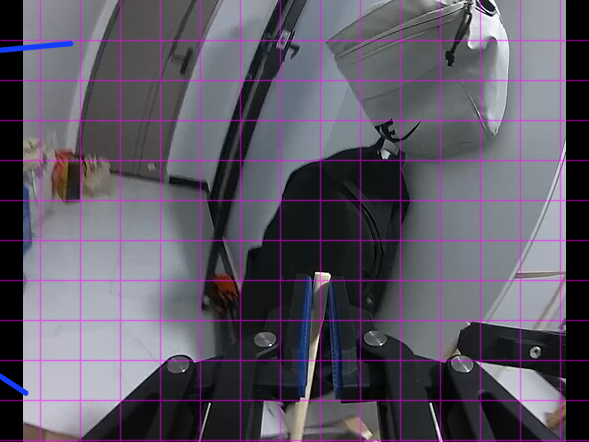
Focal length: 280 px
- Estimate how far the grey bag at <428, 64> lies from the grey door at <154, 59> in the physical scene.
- 216.6 centimeters
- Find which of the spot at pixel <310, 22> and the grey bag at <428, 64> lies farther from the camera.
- the spot at pixel <310, 22>
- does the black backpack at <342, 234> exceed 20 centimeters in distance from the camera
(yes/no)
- yes
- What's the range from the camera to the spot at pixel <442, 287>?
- 34.3 centimeters
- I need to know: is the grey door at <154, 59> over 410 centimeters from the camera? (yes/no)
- no
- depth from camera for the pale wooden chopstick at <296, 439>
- 9.9 centimeters
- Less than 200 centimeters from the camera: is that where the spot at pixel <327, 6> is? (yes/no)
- yes
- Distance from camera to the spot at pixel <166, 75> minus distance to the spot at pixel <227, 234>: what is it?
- 37.4 centimeters
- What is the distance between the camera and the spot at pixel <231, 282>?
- 110.2 centimeters
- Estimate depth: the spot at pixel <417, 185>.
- 40.8 centimeters
